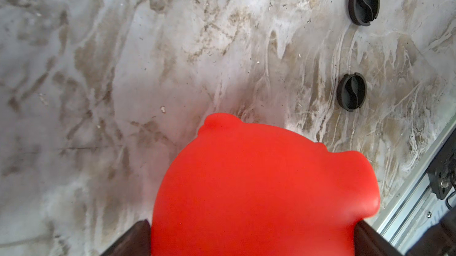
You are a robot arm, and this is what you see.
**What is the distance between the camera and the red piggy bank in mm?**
78 millimetres

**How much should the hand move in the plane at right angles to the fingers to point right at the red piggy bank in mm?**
4 millimetres right, then 24 millimetres up

